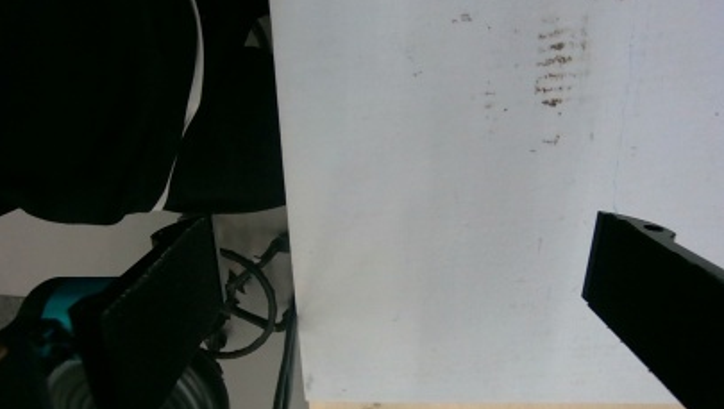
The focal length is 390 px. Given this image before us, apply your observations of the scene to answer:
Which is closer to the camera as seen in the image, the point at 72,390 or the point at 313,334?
the point at 313,334

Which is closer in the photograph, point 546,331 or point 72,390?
point 546,331

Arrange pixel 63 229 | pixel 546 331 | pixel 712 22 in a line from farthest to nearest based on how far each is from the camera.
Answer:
pixel 63 229 > pixel 546 331 > pixel 712 22

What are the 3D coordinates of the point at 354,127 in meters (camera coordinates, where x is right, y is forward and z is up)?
(-0.006, 0.345, 0.068)

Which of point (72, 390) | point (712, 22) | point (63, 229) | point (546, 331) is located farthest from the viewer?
point (63, 229)

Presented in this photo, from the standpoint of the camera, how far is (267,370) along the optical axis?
1.261 metres

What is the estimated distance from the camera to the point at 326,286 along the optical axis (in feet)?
1.276

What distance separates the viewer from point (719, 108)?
329 mm

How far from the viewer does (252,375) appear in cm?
127.2

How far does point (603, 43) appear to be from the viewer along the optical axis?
0.320m

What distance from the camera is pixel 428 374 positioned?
41.2 centimetres

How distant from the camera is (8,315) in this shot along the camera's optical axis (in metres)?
1.272

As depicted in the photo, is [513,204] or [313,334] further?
[313,334]

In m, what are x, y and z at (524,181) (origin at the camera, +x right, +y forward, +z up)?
(0.147, 0.352, 0.021)

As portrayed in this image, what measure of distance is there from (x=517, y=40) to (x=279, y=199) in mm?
348

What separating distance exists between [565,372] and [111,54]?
21.18 inches

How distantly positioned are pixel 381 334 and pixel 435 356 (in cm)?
6.1

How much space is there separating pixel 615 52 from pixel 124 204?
51.0 cm

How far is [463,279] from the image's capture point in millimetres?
380

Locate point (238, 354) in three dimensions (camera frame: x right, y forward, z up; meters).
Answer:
(-0.340, 1.067, -0.413)

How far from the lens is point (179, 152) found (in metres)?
0.466

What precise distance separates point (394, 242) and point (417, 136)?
0.102 m

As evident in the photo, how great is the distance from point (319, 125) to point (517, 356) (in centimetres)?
30.7
